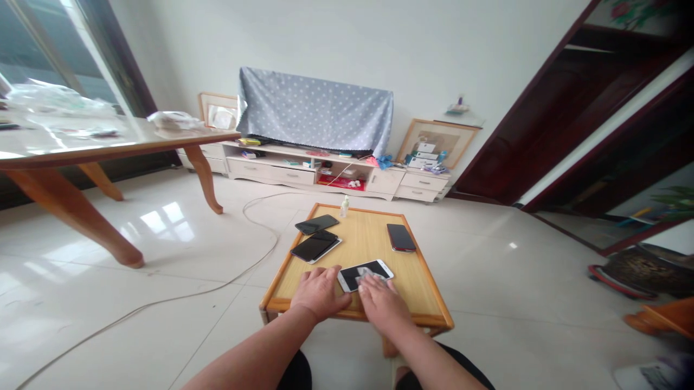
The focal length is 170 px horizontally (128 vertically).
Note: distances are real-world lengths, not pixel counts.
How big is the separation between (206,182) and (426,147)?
1946 millimetres

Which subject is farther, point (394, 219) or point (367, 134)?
point (367, 134)

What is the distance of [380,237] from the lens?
0.652 meters

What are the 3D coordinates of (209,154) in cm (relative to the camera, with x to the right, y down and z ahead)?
(-144.0, -62.8, 179.8)

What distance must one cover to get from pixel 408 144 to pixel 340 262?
6.202 feet

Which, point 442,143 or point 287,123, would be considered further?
point 442,143

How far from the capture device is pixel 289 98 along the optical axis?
152.5 centimetres

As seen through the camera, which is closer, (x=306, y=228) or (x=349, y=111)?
(x=306, y=228)

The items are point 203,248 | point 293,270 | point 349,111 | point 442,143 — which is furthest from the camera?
point 442,143

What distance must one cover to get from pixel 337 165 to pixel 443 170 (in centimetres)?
112.5

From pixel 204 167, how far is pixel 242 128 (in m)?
0.988

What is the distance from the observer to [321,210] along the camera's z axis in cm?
78.2

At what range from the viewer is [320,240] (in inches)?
22.55

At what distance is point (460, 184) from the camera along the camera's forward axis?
6.988 ft

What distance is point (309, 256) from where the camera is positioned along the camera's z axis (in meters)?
0.500

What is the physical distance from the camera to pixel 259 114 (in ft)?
5.359

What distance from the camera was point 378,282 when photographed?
437 millimetres

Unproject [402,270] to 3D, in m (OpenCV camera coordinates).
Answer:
(0.163, 0.281, 0.522)

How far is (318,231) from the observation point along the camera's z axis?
0.621 meters

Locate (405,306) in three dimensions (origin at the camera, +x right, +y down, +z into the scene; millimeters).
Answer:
(115, 290, 354)

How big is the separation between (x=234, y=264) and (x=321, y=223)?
27.58 inches

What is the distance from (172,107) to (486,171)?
11.987ft

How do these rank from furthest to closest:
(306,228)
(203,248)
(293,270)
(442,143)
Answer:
(442,143) > (203,248) > (306,228) > (293,270)
